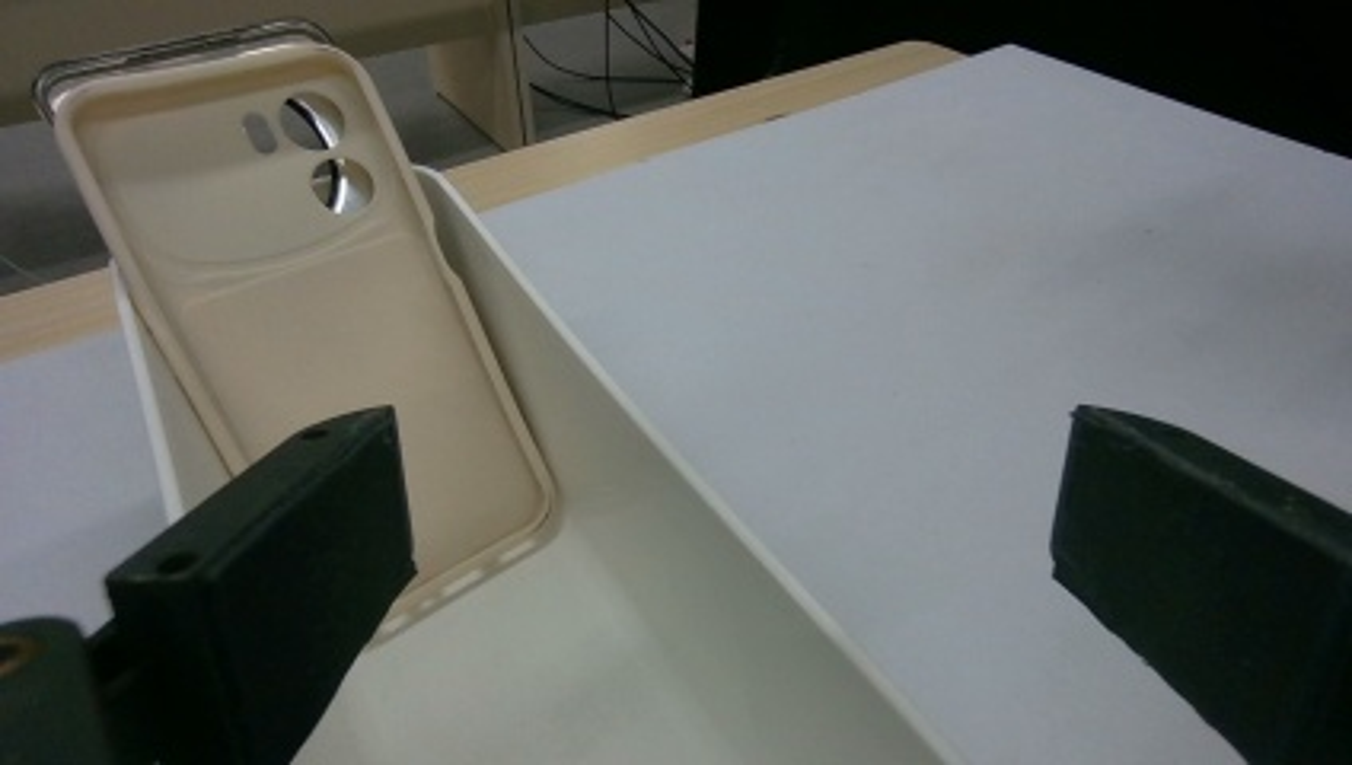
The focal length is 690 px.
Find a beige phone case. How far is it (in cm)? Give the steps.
Pixel: (237, 160)
Opposite edges: (180, 379), (440, 257)
Size in the image = √((440 - 180)² + (379 - 257)²) = 287 px
Physical size ≈ 8.1 cm
Distance from the camera = focal length × physical size / size in the image = 690 × 8.1 / 287 = 19.5 cm
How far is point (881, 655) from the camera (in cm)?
21.8
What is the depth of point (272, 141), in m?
0.209
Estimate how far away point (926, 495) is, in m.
0.263
